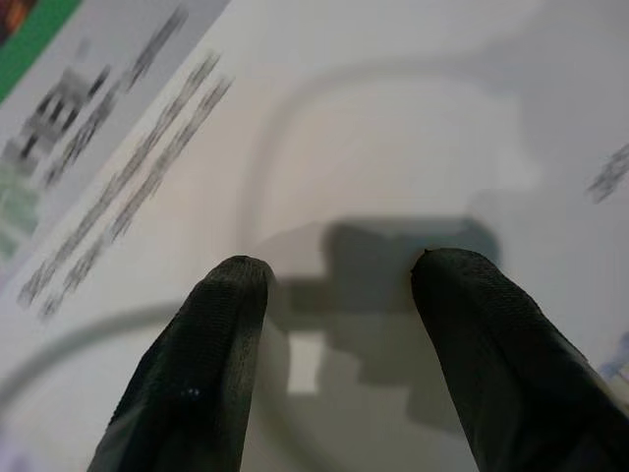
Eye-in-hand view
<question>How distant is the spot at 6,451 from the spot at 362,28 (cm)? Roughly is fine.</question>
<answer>14</answer>
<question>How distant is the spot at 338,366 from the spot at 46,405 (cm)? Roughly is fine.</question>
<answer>8</answer>
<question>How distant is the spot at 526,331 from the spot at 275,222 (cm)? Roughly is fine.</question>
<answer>6</answer>
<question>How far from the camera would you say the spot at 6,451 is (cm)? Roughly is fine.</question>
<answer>10</answer>
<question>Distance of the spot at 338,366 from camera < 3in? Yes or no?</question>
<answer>No.</answer>
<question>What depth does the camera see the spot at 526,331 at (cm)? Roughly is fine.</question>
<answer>6</answer>
